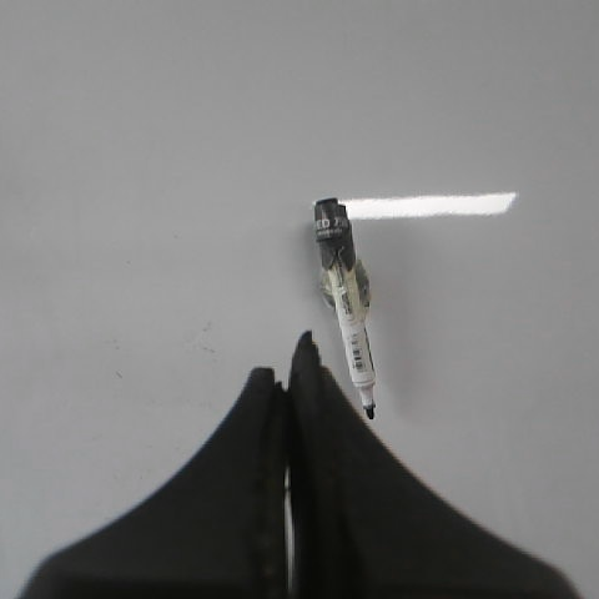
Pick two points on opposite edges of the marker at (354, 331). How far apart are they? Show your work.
Real size ≈ 14.1 cm
Endpoints: (328, 198), (371, 417)
Size in pixels = √((371 - 328)² + (417 - 198)²) = 223 px
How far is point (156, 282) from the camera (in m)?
0.386
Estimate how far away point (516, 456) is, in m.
0.396
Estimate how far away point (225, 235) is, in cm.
38.3
